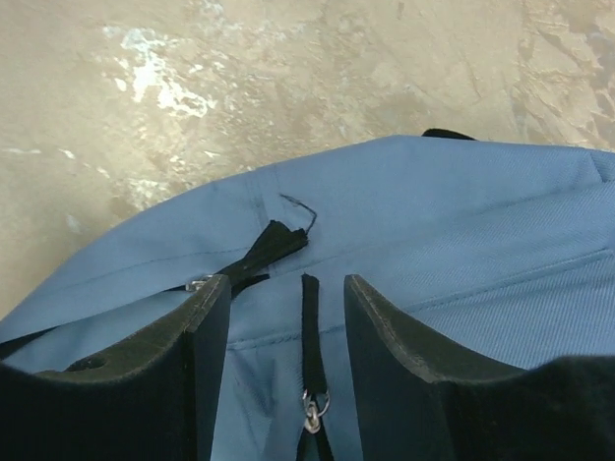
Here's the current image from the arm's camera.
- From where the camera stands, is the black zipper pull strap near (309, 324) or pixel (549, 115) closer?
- The black zipper pull strap near (309, 324), it seems.
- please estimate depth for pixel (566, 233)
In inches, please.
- Pixel (566, 233) sits about 7.9in away.
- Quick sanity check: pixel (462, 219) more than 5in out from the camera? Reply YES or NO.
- YES
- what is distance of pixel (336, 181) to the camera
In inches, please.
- Close to 8.6in.
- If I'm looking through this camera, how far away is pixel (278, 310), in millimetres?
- About 185mm.
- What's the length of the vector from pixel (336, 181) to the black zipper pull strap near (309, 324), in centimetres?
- 7.9cm
